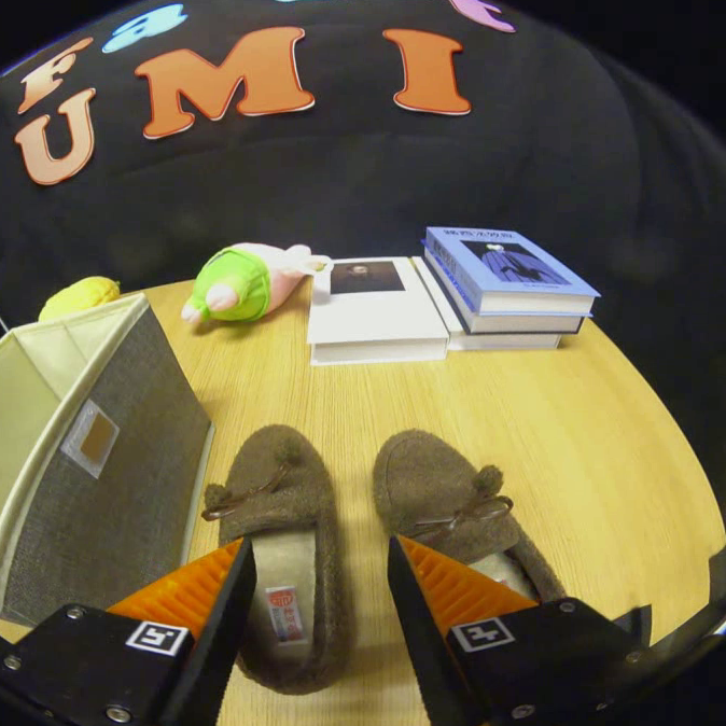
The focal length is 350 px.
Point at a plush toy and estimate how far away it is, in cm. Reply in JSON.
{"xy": [252, 275], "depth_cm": 41.6}
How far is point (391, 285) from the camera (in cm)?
47.9
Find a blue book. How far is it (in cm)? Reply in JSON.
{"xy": [511, 278], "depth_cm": 34.2}
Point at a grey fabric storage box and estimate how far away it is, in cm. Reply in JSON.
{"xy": [46, 504], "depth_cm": 12.4}
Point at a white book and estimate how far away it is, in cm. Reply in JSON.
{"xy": [372, 312], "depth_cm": 42.6}
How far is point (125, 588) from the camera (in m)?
0.164
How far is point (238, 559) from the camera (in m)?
0.118
